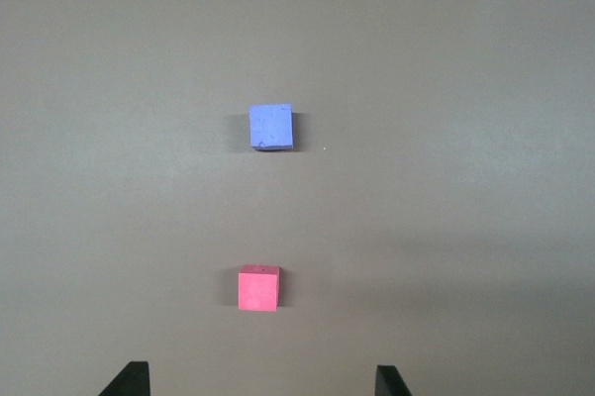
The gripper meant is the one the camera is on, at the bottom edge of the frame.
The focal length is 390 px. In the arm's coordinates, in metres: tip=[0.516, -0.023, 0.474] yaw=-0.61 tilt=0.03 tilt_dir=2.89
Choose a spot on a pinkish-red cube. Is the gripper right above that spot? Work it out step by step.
Pinkish-red cube: pixel (258, 281)
Going straight down, the gripper lands at: (290, 250)
Gap right in the picture ≈ -0.048 m
Gap up in the picture ≈ -0.040 m
Picture right, in the arm's axes = (cos(yaw), sin(yaw)) = (cos(-0.61), sin(-0.61)) = (0.820, -0.573)
Picture up, in the arm's axes = (-sin(yaw), cos(yaw)) = (0.573, 0.820)
Move = gap right · picture right + gap up · picture up = -0.048 · (0.820, -0.573) + (-0.040) · (0.573, 0.820) = (-0.062, -0.005) m
Target = tip + move = (0.516, -0.023) + (-0.062, -0.005) = (0.454, -0.028) m
Length of the move = √((-0.062)² + (-0.005)²) = 0.062 m
Lined up (within 0.02 m)? 0.062 ≥ 0.02, so no
